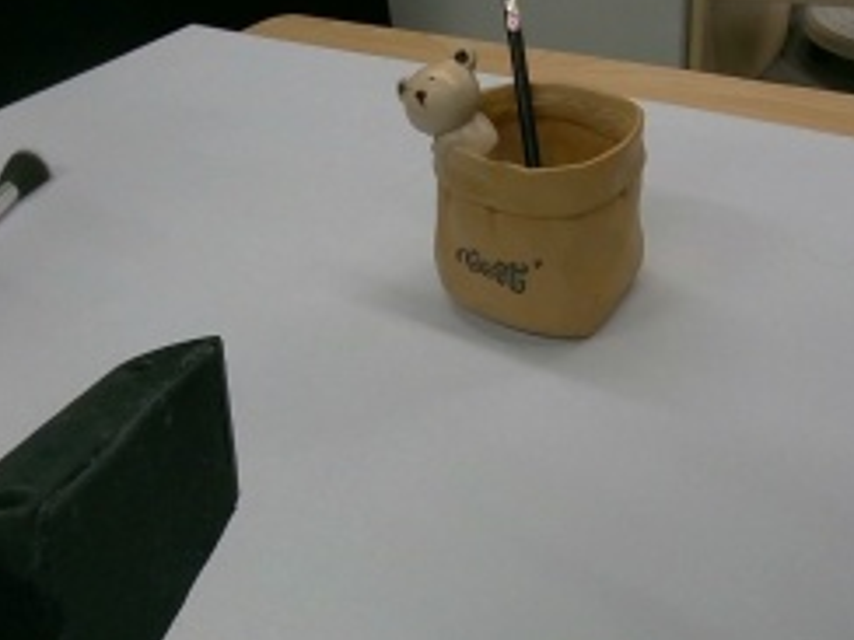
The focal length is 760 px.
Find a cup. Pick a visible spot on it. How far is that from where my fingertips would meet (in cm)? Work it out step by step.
Where the fingertips would meet: at (555, 365), depth ~ 11.2 cm
Cup: at (537, 225), depth ~ 26.5 cm
Forward = object depth - fingertip depth = 26.5 - 11.2 = 15.3 cm
Right of the fingertips ~ 0.6 cm
Down from the fingertips ~ -4.0 cm
Distance = sqrt(forward**2 + right**2 + down**2) = sqrt(15.3**2 + 0.6**2 + (-4.0)**2) = 15.8 cm
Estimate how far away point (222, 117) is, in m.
0.508
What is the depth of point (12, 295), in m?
0.369
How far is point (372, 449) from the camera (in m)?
0.266
